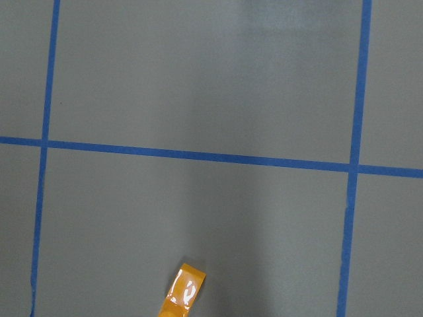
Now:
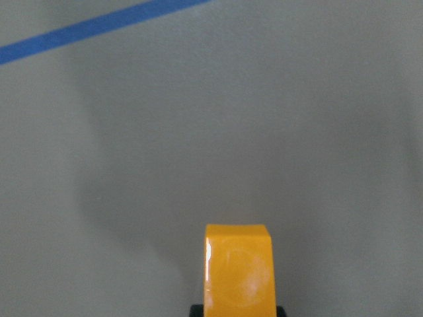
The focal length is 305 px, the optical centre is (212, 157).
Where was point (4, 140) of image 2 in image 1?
[89, 184]
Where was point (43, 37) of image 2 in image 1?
[121, 147]
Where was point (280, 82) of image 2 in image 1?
[213, 205]
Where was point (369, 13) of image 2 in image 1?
[261, 190]
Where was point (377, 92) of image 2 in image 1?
[254, 226]
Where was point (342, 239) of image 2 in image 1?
[217, 285]
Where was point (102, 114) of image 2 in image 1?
[134, 189]
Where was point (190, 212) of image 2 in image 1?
[156, 246]
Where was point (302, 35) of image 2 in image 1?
[229, 189]
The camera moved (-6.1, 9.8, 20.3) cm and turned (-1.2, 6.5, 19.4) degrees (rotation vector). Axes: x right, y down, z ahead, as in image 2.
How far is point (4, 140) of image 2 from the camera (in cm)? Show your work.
Match in image 1: (89, 184)
Lens distortion: small
Corrected for the turn = (89, 184) rotated by (1.2, -6.5, -19.4) degrees = (64, 226)
Parallax in y = 226 - 140 = 86 px
Pixels from centre = 226 - 157 = 69 px
Depth = (focal length · move down - pixels from centre · move ahead) / parallax = (305 · 9.8 - 69 · 20.3) / 86 = (2989 - 1400.7) / 86 = 1588.3 / 86 = 18.5 cm
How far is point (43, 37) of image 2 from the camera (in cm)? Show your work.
Match in image 1: (121, 147)
Lens distortion: small
Corrected for the turn = (121, 147) rotated by (1.2, -6.5, -19.4) degrees = (83, 178)
Parallax in y = 178 - 37 = 141 px
Pixels from centre = 178 - 157 = 21 px
Depth = (focal length · move down - pixels from centre · move ahead) / parallax = (305 · 9.8 - 21 · 20.3) / 141 = (2989 - 426.3) / 141 = 2562.7 / 141 = 18.2 cm
